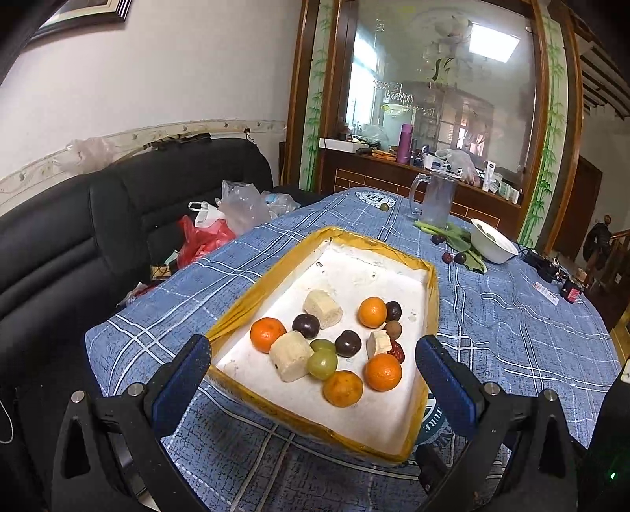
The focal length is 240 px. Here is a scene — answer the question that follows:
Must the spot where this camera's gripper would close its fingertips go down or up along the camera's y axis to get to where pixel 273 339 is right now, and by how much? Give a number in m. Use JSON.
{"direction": "down", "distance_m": 0.034}

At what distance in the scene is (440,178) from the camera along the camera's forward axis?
510mm

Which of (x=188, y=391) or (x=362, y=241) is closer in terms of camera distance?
(x=188, y=391)

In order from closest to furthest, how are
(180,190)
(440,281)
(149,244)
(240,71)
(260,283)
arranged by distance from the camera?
(260,283) < (440,281) < (149,244) < (180,190) < (240,71)

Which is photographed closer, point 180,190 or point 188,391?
point 188,391

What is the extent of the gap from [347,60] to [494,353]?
65.07 inches

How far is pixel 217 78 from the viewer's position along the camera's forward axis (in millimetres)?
998

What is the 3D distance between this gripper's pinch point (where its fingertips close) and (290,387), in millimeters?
103

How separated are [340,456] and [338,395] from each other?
53 mm

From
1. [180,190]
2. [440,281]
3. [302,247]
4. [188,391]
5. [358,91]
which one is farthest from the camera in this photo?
[358,91]

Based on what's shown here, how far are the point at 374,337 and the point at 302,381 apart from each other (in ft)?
0.267

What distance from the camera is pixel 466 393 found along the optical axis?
0.201 ft

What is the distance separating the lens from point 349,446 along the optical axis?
12.5 centimetres

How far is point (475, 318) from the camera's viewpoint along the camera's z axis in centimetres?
29.8

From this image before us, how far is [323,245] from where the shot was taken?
1.258 feet

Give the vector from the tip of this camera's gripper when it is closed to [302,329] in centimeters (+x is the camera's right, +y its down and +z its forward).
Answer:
(-1.1, 3.0, 11.0)

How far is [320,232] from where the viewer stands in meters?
0.364

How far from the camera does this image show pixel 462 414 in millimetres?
59

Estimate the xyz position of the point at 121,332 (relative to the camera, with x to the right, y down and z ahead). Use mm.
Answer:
(-201, 70, 187)

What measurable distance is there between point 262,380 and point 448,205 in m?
0.577

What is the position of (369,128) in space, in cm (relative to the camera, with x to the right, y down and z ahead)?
(36.0, -87.6, 134.7)

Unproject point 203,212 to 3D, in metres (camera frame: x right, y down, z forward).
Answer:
(-0.442, -0.212, 0.885)

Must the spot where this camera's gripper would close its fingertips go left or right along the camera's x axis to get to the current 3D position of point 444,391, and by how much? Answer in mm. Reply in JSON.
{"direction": "right", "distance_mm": 50}

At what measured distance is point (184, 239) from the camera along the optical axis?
654mm

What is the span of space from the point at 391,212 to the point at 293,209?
0.586m

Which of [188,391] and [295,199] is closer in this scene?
[188,391]

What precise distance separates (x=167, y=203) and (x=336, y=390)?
978 mm
